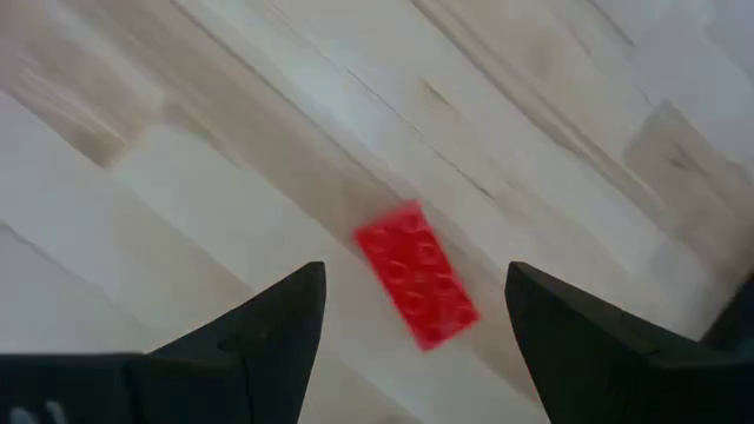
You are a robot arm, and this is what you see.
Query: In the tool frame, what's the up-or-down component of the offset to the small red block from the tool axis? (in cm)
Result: down by 3.6 cm
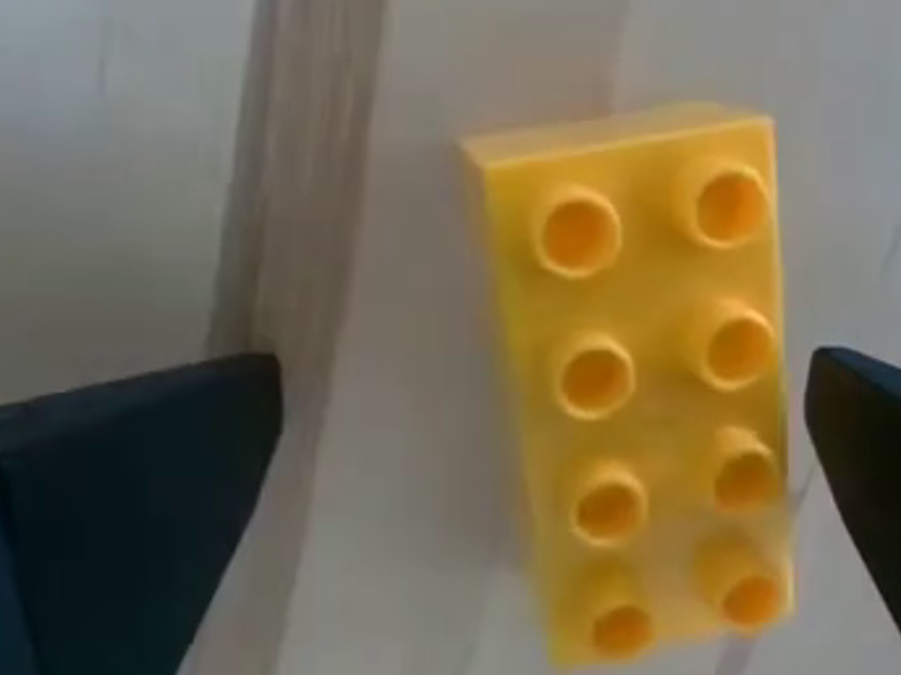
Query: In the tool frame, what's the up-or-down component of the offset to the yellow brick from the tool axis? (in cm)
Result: up by 1.2 cm
